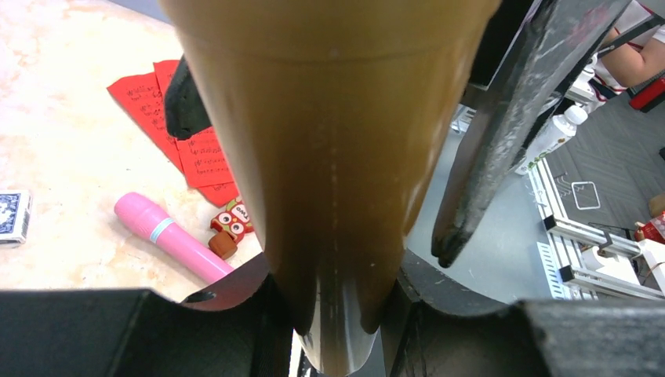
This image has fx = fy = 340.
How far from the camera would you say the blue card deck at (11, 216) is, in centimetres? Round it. Looks like 39 cm.
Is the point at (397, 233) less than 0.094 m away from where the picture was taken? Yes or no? Yes.
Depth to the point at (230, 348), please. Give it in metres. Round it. About 0.05 m from the camera.
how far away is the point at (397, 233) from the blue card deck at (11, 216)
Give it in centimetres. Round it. Close to 51 cm.
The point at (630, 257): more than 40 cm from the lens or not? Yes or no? Yes.
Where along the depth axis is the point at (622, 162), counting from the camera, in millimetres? About 2827 mm from the camera.
